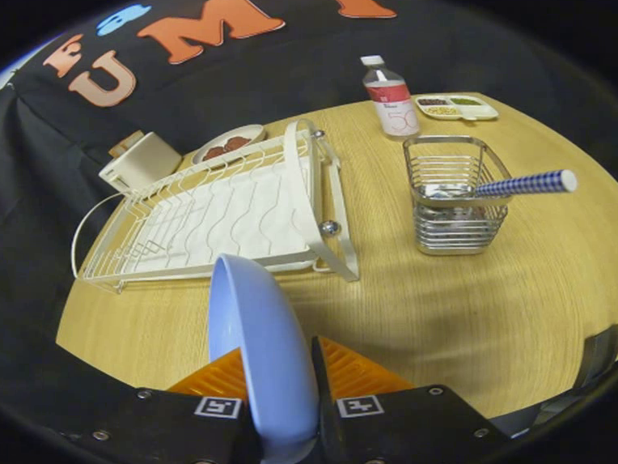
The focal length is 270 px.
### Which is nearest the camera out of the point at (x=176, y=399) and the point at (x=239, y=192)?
The point at (x=176, y=399) is closer to the camera.

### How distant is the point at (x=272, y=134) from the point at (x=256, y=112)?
~19.2 cm

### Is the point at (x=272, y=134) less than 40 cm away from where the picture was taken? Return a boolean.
False

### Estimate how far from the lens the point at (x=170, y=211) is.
The camera is 44.1 cm from the point at (x=170, y=211).

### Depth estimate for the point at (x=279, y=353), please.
8.4 cm or so.

